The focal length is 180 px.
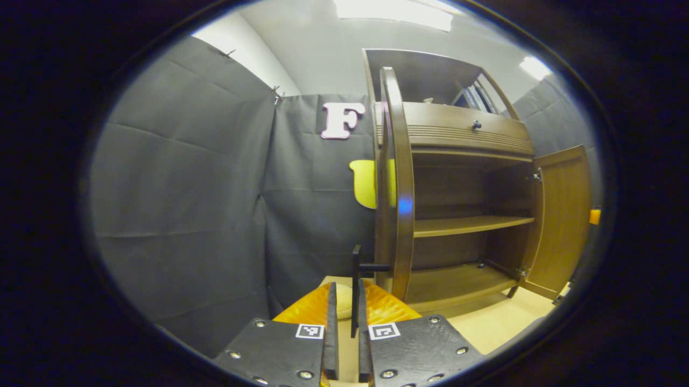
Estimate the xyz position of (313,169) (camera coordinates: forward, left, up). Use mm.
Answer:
(352, 64, 64)

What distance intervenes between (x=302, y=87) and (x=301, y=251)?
1.075 m

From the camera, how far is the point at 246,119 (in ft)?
1.060

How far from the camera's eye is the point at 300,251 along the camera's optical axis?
354mm

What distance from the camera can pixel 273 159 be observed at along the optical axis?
1.221 ft

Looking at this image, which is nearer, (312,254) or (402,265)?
(402,265)

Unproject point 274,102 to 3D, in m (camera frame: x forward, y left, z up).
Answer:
(0.393, 0.194, 0.300)

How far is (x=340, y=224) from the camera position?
1.095 ft

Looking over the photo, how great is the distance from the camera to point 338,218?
334mm

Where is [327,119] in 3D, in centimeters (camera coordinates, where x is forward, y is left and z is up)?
(36.7, 3.8, 20.6)

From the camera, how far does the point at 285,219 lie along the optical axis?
35.7 centimetres

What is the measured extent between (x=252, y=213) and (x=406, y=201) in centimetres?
35.0

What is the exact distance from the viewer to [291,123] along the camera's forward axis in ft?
1.242

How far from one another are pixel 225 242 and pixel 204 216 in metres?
0.079

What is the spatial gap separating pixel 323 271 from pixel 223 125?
16.86 inches

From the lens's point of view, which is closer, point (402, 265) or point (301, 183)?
point (402, 265)

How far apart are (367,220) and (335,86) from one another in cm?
93.7

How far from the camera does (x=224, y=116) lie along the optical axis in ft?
0.896

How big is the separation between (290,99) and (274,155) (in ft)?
0.656

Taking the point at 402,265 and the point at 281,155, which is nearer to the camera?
the point at 402,265

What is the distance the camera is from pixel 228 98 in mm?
268
